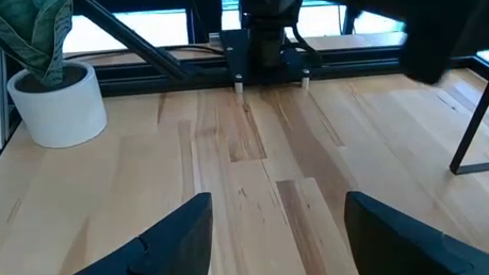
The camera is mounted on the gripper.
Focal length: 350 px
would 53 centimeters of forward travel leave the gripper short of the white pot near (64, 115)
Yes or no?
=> No.
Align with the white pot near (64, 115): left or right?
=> left
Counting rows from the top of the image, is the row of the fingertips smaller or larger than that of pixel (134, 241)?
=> Smaller.
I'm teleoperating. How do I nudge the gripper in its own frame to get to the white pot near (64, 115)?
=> 23.4 centimeters to the left / 5.3 centimeters down / 29.8 centimeters forward.
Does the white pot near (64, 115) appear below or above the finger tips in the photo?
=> Above.
